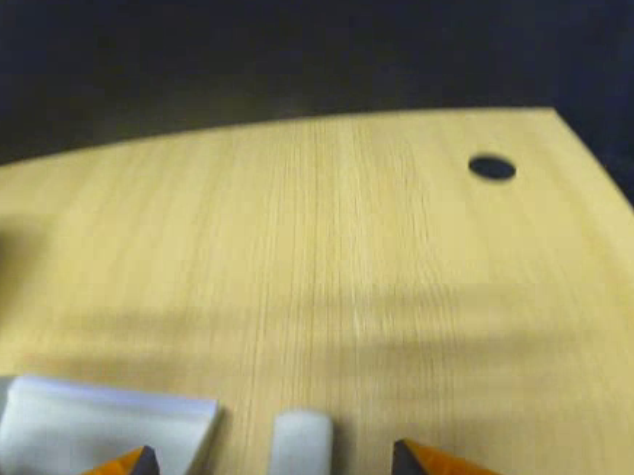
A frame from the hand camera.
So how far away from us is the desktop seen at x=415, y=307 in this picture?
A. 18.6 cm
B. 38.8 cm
B
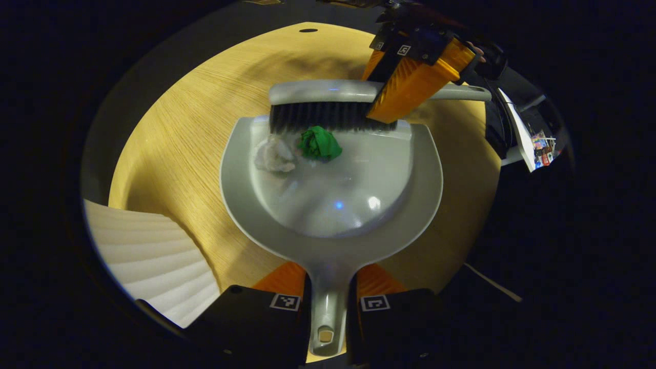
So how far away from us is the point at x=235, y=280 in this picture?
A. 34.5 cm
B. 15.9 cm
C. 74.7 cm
B
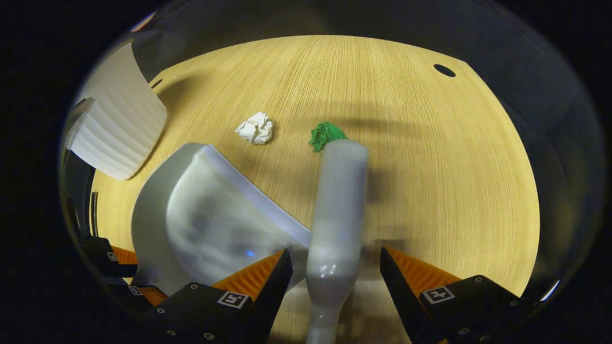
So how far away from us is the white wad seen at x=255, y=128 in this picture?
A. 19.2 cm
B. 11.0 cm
A
